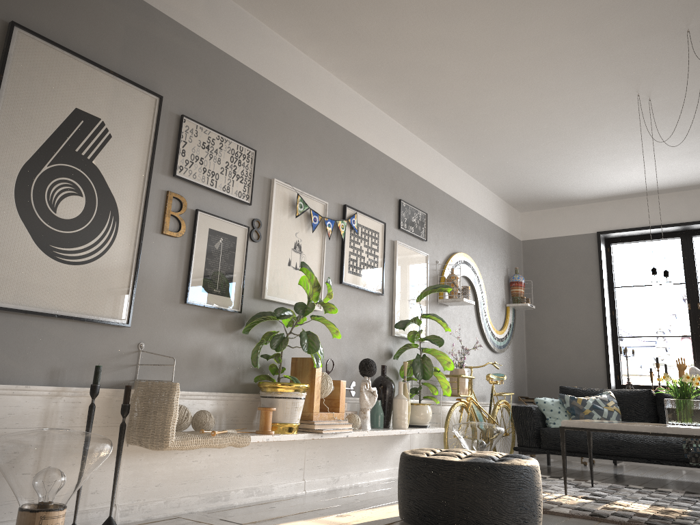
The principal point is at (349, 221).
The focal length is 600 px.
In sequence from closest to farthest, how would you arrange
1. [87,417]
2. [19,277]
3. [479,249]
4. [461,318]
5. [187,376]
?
[19,277], [87,417], [187,376], [461,318], [479,249]

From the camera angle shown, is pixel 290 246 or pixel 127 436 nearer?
pixel 127 436

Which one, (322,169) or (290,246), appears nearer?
(290,246)

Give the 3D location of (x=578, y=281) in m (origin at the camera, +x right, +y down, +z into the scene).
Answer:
(2.76, 0.72, 7.29)

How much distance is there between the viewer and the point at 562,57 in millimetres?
4328

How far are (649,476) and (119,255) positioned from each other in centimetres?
530

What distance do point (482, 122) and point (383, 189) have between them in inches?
44.0

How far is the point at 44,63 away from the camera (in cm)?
274

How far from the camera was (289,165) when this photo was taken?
163 inches

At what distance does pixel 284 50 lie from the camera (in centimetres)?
425

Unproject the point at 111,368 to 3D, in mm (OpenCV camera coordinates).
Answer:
(-1127, 693, 2854)

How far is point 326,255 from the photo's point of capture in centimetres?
435

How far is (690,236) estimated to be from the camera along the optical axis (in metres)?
6.89

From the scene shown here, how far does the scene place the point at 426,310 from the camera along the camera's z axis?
17.9 ft

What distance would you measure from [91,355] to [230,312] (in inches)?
35.2

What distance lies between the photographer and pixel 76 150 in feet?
9.25

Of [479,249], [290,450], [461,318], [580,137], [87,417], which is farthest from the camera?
[479,249]

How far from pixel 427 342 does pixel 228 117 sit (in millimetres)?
2837

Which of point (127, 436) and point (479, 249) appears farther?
point (479, 249)

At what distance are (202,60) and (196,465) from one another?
7.47 feet

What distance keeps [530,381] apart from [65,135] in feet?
20.3

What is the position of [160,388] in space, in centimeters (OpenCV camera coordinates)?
(-88, 78, 282)

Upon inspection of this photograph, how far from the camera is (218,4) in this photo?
3754 mm
